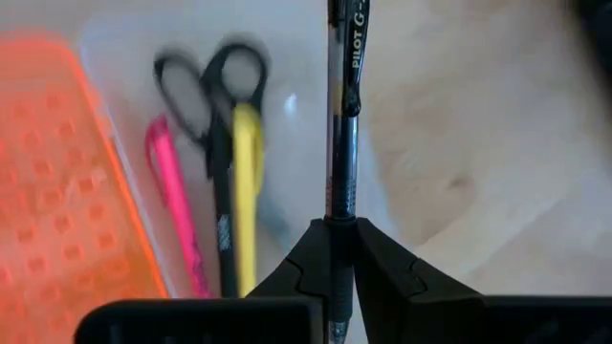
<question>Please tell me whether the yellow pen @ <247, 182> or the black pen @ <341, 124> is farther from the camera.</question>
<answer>the yellow pen</answer>
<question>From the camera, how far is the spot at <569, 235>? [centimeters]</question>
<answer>~28.1 cm</answer>
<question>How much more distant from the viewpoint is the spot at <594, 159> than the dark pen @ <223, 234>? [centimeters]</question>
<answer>~12.8 cm</answer>
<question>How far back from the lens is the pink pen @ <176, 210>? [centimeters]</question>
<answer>~16.6 cm</answer>
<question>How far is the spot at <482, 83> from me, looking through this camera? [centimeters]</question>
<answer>~25.8 cm</answer>
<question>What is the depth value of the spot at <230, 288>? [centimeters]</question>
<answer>~16.8 cm</answer>
